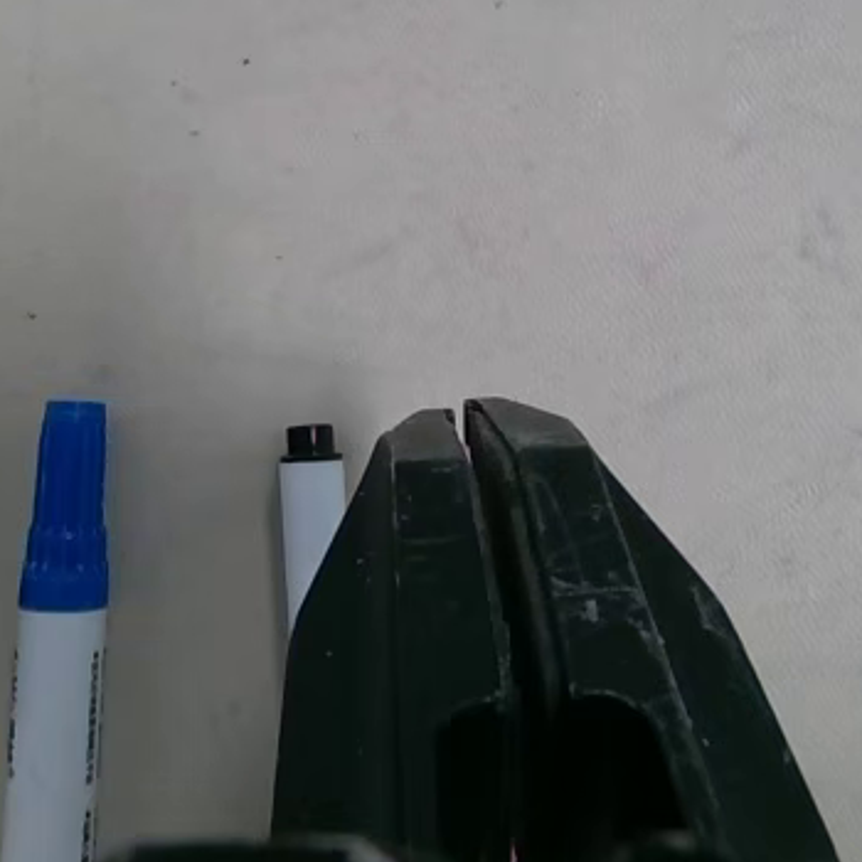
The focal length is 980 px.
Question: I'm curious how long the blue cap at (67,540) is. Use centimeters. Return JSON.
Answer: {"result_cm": 2.9}

